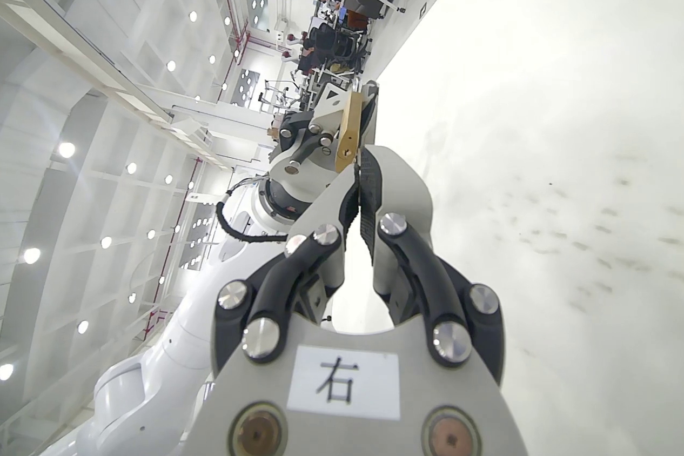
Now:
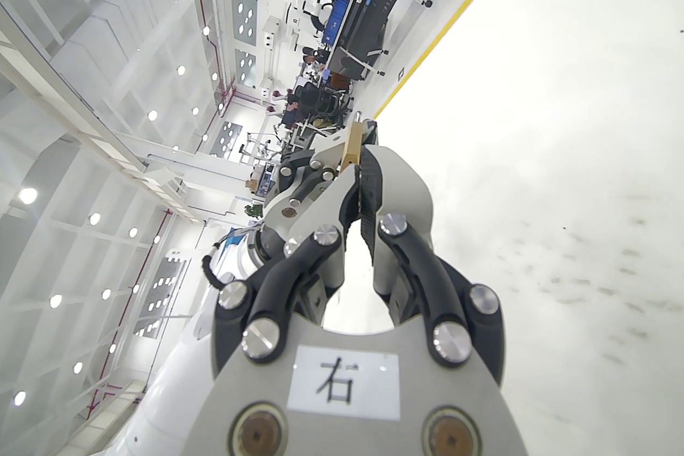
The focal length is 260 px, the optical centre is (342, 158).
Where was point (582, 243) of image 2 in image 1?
[565, 199]
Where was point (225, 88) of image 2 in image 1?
[239, 33]
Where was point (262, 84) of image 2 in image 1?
[276, 26]
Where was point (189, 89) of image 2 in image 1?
[203, 37]
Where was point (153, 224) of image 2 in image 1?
[186, 171]
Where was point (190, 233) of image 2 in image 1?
[220, 179]
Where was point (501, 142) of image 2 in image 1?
[505, 94]
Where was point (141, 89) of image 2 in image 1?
[156, 40]
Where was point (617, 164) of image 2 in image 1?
[612, 122]
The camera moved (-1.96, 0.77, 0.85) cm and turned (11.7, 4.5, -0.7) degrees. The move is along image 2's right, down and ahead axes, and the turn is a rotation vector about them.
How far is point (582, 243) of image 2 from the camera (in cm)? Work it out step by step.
Same point in image 1: (565, 199)
Lens distortion: too large to triangulate
Depth by eye ≈ 14.8 cm
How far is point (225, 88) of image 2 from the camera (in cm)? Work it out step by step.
Same point in image 1: (239, 33)
Lens distortion: small
Corrected for the turn = (239, 33) rotated by (-11.7, -4.5, 0.7) degrees = (224, 89)
Shift in x = 224 − 225 = -1 px, too small to triangulate
Depth by eye ≈ 671.8 cm
